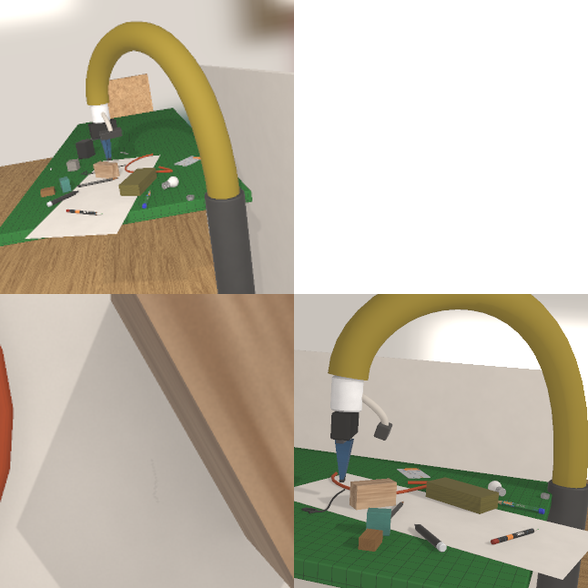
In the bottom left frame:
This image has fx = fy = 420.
[INFO] measured depth of the block seen at [281, 379]: 8 centimetres
[INFO] the point at [46, 322] distance from lens: 12 centimetres
[INFO] line length the point at [114, 335] to the block seen at [281, 379]: 5 centimetres
[INFO] the point at [13, 553] z-depth: 12 centimetres
